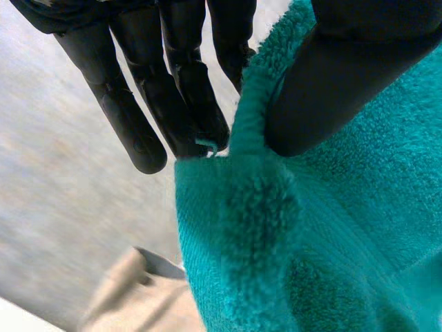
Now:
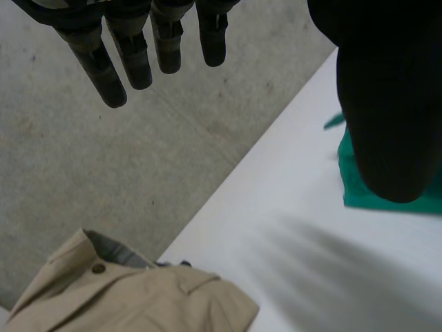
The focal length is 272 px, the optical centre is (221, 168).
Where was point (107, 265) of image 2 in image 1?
[152, 277]
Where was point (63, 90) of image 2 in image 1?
[93, 112]
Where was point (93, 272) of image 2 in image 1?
[141, 285]
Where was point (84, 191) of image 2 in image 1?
[111, 206]
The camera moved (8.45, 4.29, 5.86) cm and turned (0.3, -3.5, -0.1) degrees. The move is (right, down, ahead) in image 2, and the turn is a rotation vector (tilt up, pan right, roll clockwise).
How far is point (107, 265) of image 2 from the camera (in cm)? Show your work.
Same point in image 1: (152, 277)
Lens distortion: small
Corrected for the turn = (152, 277) rotated by (-0.3, 3.5, 0.1) degrees = (169, 277)
Shift in x = 169 - 107 = 62 px
Pixels from centre = 169 - 221 = -52 px
Depth = (focal length · move right - pixels from centre · move ahead) / shift = (272 · 8.45 - (-52) · 5.86) / 62 = (2298.4 - (-304.72)) / 62 = 2603.12 / 62 = 42.0 cm
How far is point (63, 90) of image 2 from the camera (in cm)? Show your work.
Same point in image 1: (93, 112)
Lens distortion: small
Corrected for the turn = (93, 112) rotated by (-0.3, 3.5, 0.1) degrees = (113, 115)
Shift in x = 113 - 63 = 50 px
Pixels from centre = 113 - 221 = -108 px
Depth = (focal length · move right - pixels from centre · move ahead) / shift = (272 · 8.45 - (-108) · 5.86) / 50 = (2298.4 - (-632.88)) / 50 = 2931.28 / 50 = 58.6 cm
